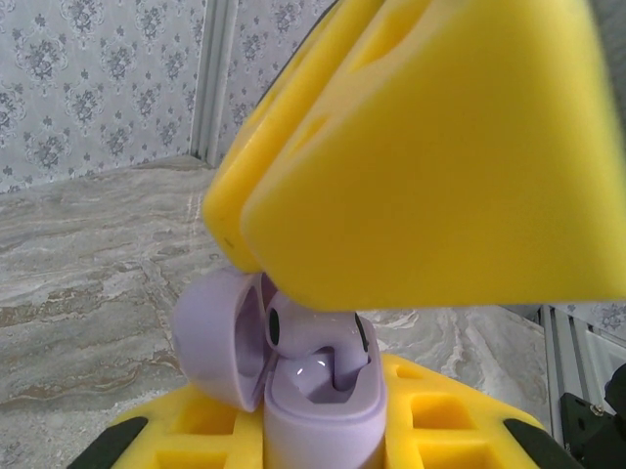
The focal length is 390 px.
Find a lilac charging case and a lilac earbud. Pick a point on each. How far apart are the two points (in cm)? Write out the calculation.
Lilac charging case: at (318, 425), depth ≈ 5.4 cm
Lilac earbud: at (298, 331), depth ≈ 6.6 cm
Difference in the image plane ≈ 1.1 cm
Depth difference = 6.6 - 5.4 = 1.2 cm
Distance = √(difference in the image plane² + depth difference²) = √(1.1² + 1.2²) = 1.6 cm
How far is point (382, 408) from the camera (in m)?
0.058
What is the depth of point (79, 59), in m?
0.549
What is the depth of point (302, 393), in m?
0.065
